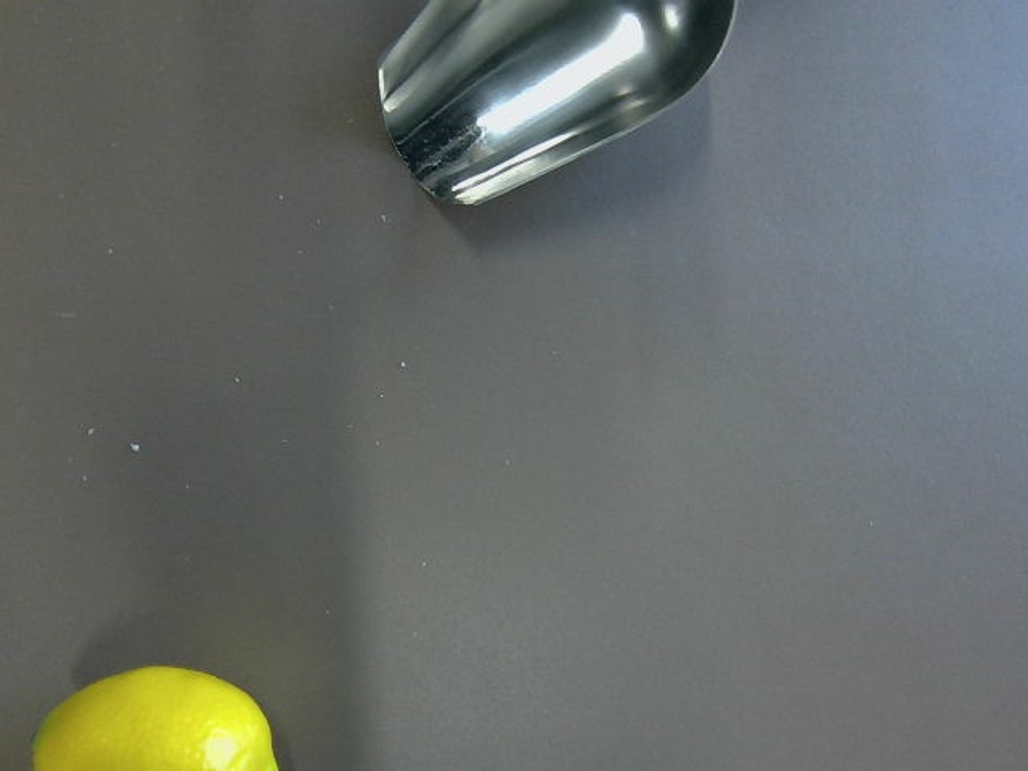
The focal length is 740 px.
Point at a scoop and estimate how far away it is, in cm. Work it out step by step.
Location: (501, 89)
Edge pixels: (381, 101), (673, 101)
Span in the image = 673 - 381 = 292 px
Actual span ≈ 11.6 cm
Depth = focal length · actual span / span in the image = 740 · 11.6 / 292 = 29.4 cm
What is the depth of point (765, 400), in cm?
32.4
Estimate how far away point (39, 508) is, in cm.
31.4
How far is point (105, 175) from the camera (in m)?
0.310
